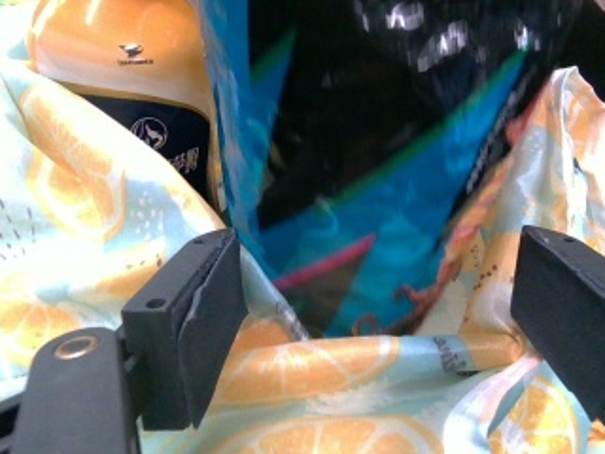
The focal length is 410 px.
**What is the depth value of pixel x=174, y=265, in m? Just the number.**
0.079

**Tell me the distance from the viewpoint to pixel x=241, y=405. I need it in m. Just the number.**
0.099

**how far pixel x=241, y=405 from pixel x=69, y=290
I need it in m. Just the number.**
0.055

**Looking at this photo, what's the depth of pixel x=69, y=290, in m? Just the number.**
0.112

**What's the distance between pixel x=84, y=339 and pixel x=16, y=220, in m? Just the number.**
0.075

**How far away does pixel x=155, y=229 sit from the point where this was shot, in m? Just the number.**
0.117

